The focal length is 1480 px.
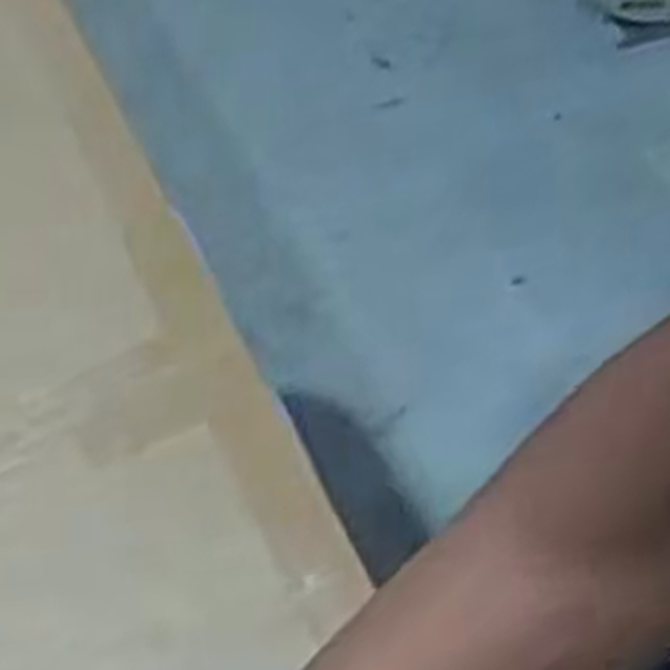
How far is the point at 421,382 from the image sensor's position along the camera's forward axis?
4.647 feet

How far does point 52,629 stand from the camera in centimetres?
51.5

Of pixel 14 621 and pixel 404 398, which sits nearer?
pixel 14 621

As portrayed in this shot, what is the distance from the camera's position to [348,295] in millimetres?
1495

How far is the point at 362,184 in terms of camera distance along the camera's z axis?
158.0 cm

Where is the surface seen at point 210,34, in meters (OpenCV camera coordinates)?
(-0.143, -0.346, 1.694)

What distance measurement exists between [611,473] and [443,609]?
62 mm

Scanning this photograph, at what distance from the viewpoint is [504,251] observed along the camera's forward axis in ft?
5.005

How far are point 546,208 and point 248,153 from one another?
326 millimetres

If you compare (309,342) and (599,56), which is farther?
(599,56)

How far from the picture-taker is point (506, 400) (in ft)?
4.601

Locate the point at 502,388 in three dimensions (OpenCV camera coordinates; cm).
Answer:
(16.1, 5.1, 141.4)

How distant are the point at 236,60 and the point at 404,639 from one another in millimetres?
1309

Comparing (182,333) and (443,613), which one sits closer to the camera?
(443,613)

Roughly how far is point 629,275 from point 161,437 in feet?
3.401

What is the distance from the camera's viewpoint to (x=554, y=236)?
5.059 feet

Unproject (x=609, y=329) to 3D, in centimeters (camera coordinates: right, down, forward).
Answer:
(27.5, -0.6, 146.8)

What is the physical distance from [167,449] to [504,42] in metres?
1.245

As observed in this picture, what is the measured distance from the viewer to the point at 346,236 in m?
1.542

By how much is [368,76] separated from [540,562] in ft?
4.275

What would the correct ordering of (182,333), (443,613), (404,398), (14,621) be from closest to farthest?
(443,613), (14,621), (182,333), (404,398)

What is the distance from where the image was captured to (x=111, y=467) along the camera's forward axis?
543mm

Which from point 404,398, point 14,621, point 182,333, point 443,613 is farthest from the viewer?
point 404,398
